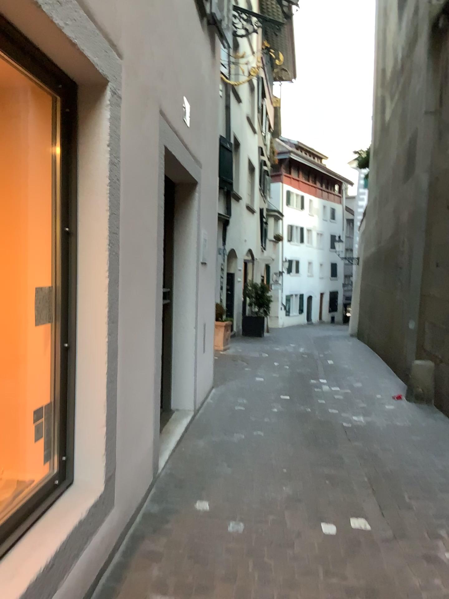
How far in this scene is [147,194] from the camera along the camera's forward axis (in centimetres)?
251

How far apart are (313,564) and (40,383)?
4.85ft

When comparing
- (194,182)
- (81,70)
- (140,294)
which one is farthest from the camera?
(194,182)

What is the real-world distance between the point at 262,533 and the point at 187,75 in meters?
3.23

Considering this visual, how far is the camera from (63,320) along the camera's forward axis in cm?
212

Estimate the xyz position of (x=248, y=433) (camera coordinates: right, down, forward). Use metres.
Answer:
(0.20, 1.15, 4.08)

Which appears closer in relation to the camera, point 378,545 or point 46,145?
point 46,145

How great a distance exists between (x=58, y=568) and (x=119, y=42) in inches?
82.4

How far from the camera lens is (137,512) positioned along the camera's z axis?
2.59m

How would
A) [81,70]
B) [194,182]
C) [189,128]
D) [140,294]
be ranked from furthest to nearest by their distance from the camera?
[194,182] > [189,128] > [140,294] > [81,70]

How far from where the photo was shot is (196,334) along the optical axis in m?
4.77

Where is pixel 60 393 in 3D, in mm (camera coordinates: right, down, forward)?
(-704, 433, 2152)

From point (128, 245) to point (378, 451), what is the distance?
2.59m

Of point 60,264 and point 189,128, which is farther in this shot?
point 189,128

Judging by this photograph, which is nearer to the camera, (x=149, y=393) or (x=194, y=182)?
(x=149, y=393)

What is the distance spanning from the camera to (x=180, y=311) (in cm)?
453

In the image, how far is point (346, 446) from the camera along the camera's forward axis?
387 centimetres

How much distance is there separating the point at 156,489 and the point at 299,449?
1.28 meters

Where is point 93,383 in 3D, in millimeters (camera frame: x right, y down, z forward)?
(-566, 395, 2166)

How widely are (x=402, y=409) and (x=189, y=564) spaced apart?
3.32 meters

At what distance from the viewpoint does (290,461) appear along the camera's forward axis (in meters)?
3.53

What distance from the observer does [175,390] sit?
14.8 ft

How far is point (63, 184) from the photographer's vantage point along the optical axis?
6.81 ft
